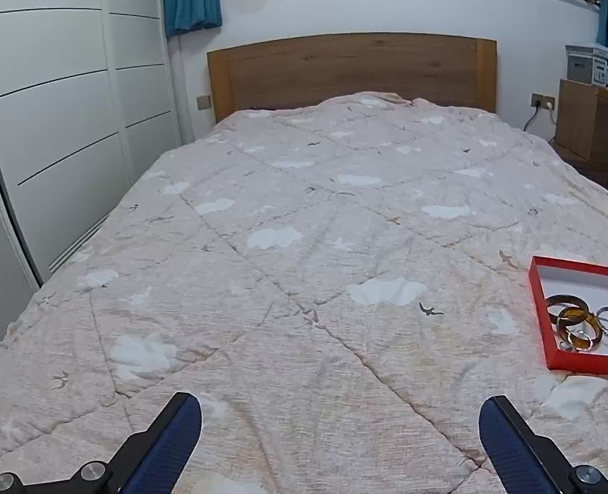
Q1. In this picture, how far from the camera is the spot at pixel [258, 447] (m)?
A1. Roughly 0.318 meters

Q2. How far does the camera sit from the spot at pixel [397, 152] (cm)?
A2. Roughly 113.4 centimeters

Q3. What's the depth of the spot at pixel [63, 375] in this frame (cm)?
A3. Roughly 41.3 centimeters

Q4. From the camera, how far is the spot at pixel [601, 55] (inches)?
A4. Roughly 47.8 inches

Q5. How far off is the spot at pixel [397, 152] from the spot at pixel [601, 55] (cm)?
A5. Roughly 146.2 centimeters

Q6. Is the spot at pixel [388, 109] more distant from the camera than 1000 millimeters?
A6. Yes

